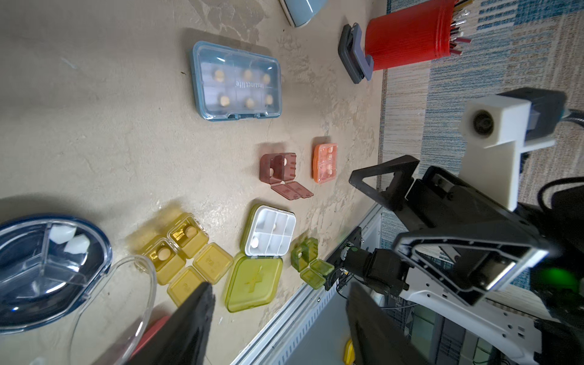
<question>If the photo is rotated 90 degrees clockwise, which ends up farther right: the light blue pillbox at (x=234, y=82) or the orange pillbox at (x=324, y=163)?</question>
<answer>The light blue pillbox.</answer>
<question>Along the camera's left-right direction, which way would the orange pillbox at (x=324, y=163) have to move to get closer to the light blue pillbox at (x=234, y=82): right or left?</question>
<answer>Left.</answer>
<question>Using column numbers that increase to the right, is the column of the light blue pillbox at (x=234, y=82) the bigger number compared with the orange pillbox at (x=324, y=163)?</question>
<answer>No.</answer>
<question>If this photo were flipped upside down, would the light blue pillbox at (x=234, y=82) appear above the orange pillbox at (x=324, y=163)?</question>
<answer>No.</answer>
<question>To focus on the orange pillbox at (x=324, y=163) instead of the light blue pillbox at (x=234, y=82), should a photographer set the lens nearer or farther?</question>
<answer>Farther.</answer>
